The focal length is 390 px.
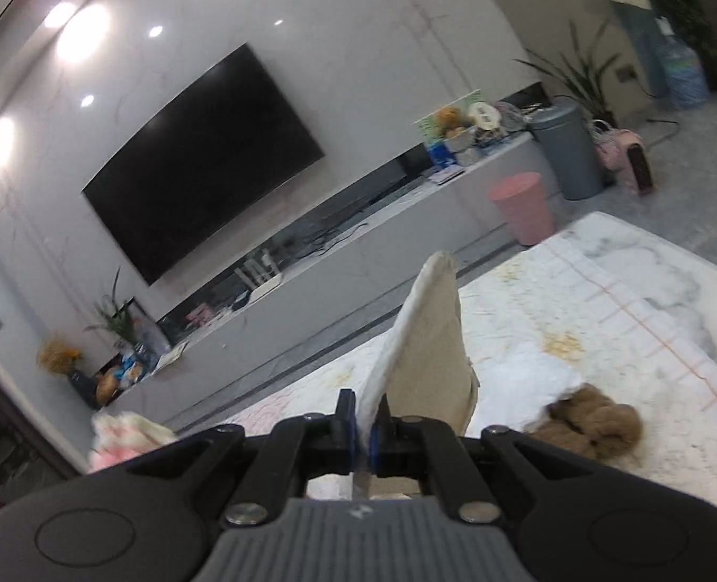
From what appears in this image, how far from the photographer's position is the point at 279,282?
1838 millimetres

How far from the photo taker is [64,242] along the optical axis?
1.897 meters

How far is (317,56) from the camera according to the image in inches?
63.51

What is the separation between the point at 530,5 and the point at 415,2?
0.613m

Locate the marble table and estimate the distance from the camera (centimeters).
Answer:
(687, 287), 33.0 centimeters

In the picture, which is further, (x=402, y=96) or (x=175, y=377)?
(x=175, y=377)

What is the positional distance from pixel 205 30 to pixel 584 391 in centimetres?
207.1

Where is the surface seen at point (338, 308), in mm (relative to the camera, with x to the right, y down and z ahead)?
(-92, 80, 1837)

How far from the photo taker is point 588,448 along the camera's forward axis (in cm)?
24.5

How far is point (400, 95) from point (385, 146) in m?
0.265

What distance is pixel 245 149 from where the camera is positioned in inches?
66.54

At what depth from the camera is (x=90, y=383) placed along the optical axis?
2.141 metres

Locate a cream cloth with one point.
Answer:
(428, 351)

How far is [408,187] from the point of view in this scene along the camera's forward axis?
1875 mm

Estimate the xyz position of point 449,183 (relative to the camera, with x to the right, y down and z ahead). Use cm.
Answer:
(38.9, -46.2, 162.2)

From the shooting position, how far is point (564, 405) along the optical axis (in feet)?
0.918

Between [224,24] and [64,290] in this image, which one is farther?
[64,290]

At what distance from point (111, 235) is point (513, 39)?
7.605 ft
